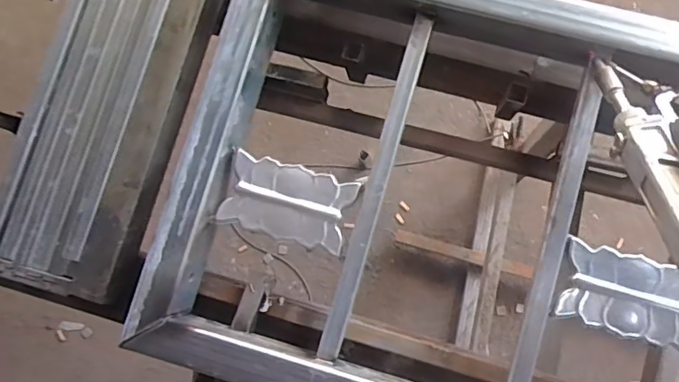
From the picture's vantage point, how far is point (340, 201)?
0.529 meters

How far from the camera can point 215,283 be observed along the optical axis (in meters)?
0.589

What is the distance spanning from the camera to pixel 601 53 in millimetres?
511

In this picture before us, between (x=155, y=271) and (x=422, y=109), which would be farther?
(x=422, y=109)

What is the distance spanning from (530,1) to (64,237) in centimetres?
55.6

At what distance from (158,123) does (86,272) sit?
0.590 feet

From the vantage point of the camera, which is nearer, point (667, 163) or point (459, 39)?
point (667, 163)

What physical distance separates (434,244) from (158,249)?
3.035 feet

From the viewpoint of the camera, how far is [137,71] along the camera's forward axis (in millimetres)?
627

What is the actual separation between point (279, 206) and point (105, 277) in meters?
0.209

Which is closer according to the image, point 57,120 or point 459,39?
point 459,39

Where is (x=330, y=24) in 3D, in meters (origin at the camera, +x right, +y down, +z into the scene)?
(-0.009, -0.196, 0.633)

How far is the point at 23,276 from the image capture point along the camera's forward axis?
622 mm

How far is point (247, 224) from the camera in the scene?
1.771 ft

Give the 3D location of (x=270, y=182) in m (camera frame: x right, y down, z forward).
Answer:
(-0.070, -0.008, 0.549)

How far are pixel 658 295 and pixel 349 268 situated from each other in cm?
29.7

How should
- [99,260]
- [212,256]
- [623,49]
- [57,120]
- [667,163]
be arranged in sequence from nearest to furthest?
1. [667,163]
2. [623,49]
3. [99,260]
4. [57,120]
5. [212,256]

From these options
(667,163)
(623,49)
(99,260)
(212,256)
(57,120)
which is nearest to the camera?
(667,163)

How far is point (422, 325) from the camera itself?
1363 millimetres

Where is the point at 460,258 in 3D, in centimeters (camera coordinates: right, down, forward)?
(31.6, 17.6, 133.6)

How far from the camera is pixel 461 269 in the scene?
1335 mm

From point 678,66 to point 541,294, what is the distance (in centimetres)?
26.3

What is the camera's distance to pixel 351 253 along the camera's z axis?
0.513 meters
